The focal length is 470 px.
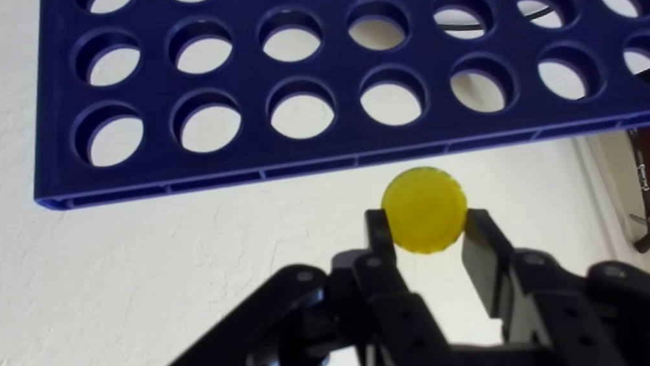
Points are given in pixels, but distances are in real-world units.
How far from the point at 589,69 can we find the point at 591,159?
1.334 m

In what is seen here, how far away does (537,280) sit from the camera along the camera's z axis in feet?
0.374

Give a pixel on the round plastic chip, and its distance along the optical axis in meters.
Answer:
(425, 210), 0.162 meters

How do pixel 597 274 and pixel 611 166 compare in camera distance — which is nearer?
pixel 597 274

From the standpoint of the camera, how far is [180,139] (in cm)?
18.3

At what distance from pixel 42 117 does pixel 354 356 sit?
298 millimetres

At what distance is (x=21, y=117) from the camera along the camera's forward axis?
263 millimetres

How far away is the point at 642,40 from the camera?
182 mm

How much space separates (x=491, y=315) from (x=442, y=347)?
6.3 centimetres

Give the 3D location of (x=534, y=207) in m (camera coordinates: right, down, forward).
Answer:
(0.386, 0.045, 0.853)

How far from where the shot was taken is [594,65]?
17.7 centimetres

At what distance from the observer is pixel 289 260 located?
1.218 ft

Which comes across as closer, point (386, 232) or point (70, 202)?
point (386, 232)

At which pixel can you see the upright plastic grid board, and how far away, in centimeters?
[343, 69], 17.8 centimeters

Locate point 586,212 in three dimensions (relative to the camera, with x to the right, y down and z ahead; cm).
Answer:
(64.0, 7.2, 112.8)

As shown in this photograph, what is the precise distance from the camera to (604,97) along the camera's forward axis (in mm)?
171

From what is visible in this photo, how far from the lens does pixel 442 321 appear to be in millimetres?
504

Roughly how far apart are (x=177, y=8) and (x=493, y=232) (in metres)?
0.146

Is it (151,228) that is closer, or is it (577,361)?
(577,361)
